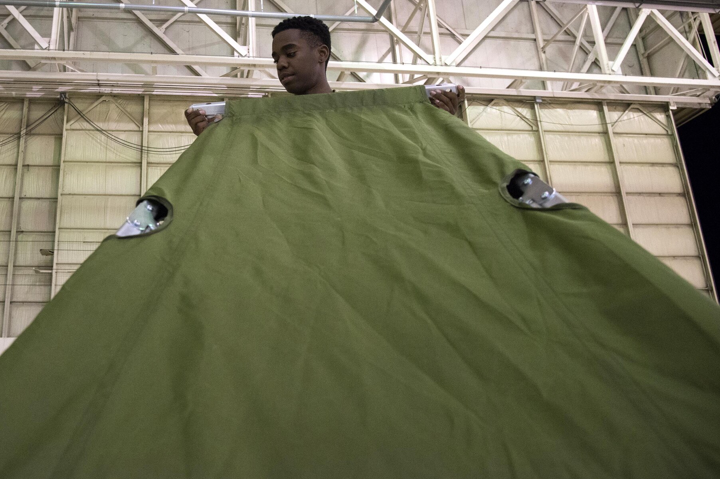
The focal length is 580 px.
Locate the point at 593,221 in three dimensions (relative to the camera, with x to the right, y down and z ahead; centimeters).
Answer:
(38, -3, 93)

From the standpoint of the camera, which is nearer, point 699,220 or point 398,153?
point 398,153

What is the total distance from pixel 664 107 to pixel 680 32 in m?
1.14

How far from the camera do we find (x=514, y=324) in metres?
0.83

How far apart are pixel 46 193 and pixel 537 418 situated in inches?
288

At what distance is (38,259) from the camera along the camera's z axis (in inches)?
262

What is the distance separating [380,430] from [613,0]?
18.1 feet

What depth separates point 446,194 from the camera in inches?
41.5

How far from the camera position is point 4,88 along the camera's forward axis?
6743mm

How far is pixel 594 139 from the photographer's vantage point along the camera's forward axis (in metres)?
8.01

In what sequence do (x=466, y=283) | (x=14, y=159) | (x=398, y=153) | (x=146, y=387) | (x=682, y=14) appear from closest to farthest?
(x=146, y=387), (x=466, y=283), (x=398, y=153), (x=14, y=159), (x=682, y=14)

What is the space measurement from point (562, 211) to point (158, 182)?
0.73 metres

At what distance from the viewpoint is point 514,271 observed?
902 mm

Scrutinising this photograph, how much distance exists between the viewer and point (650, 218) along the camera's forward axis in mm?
7800

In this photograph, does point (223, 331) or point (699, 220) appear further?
point (699, 220)

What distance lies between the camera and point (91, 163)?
6941 mm

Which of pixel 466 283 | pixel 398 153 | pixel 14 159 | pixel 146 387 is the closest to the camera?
pixel 146 387

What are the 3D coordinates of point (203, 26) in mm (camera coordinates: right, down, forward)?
(-2088, -2841, 7757)

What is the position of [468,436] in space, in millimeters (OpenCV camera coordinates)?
(129, 236, 695)

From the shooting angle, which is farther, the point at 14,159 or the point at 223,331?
the point at 14,159

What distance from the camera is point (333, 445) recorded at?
69cm

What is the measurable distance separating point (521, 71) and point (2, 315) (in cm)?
653

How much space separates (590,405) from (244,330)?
47 cm
